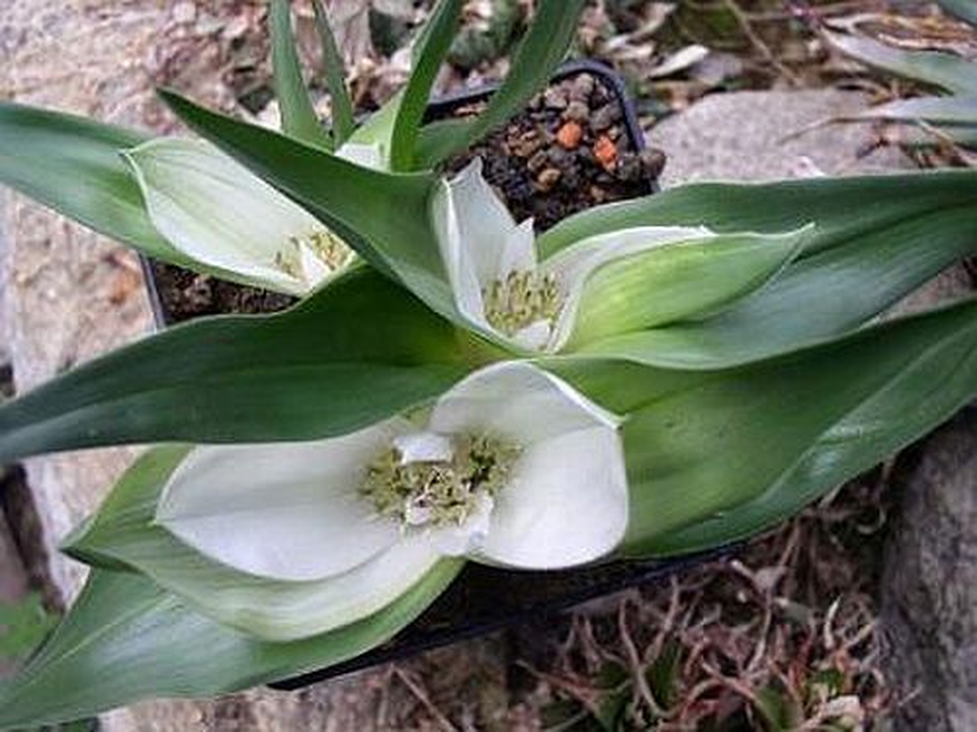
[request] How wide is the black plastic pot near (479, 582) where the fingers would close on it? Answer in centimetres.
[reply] 10.6 cm
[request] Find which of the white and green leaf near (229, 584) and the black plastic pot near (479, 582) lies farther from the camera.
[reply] the black plastic pot
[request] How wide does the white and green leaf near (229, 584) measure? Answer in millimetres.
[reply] 29 mm
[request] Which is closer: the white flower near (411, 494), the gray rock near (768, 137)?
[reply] the white flower
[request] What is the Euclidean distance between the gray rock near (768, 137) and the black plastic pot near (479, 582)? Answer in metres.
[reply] 0.147 m
